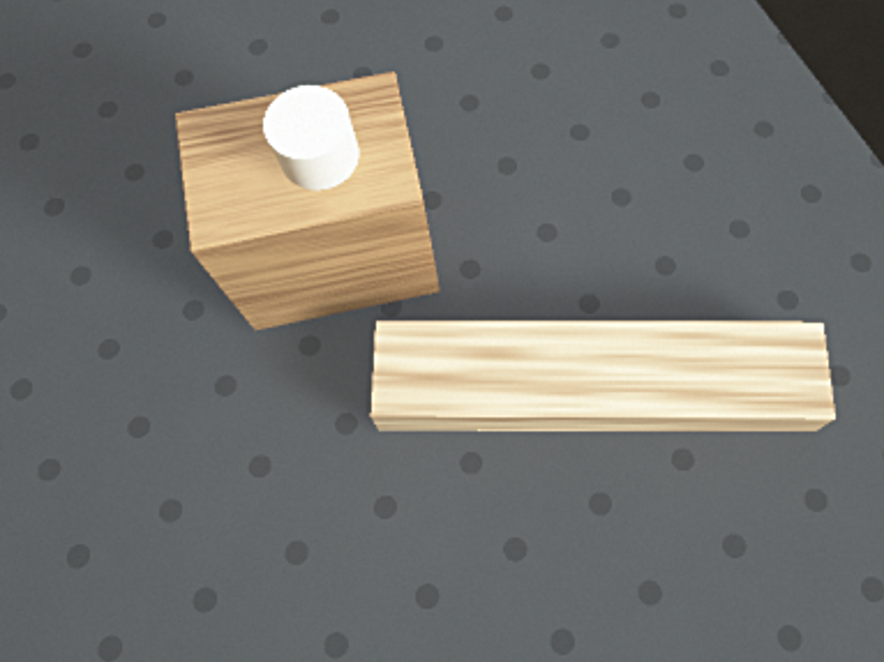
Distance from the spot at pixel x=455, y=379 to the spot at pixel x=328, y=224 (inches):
2.7 inches
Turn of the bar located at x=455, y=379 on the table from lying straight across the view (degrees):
2°
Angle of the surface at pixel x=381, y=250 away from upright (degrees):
0°
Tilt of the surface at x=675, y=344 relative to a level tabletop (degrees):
0°
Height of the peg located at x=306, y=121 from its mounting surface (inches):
0.7 inches
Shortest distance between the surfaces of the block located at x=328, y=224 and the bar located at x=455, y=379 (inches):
0.6 inches
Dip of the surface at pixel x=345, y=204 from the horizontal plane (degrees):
1°
